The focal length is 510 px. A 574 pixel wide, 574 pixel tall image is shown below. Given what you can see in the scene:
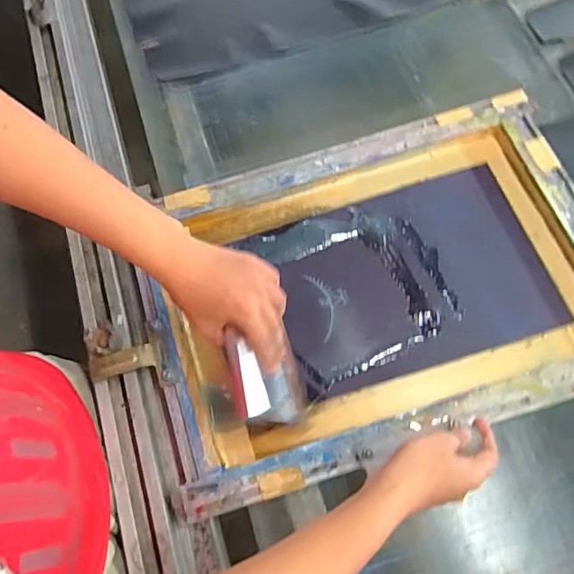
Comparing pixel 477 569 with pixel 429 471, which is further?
pixel 477 569

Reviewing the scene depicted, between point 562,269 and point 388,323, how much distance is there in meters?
0.22

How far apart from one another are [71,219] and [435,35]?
2.066 feet

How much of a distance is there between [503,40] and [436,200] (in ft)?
0.99

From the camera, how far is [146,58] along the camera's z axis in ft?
2.64

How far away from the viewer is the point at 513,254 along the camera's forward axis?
0.63 m

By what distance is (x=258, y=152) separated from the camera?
28.10 inches

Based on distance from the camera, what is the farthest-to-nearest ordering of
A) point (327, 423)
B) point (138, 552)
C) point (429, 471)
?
point (327, 423)
point (138, 552)
point (429, 471)

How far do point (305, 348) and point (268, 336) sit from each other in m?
0.11

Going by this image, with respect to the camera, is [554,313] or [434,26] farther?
[434,26]

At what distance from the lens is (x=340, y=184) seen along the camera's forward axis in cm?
67.9

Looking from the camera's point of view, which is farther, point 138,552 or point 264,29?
point 264,29

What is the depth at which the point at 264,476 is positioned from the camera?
1.672ft

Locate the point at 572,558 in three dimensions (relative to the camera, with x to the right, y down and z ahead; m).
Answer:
(0.282, 0.268, 0.481)

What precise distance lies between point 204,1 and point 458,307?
0.62 metres

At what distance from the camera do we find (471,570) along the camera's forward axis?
485mm

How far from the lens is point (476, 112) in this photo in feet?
2.26

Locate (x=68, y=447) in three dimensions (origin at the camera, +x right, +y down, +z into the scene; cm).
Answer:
(-16.3, 12.0, 36.7)

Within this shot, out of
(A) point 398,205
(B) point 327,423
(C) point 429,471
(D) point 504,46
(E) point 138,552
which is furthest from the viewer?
(D) point 504,46

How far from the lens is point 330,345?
593mm

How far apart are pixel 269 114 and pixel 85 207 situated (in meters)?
0.40

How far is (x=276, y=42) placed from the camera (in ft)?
2.59

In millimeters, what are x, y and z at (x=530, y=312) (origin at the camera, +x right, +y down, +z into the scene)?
(286, 31, 595)
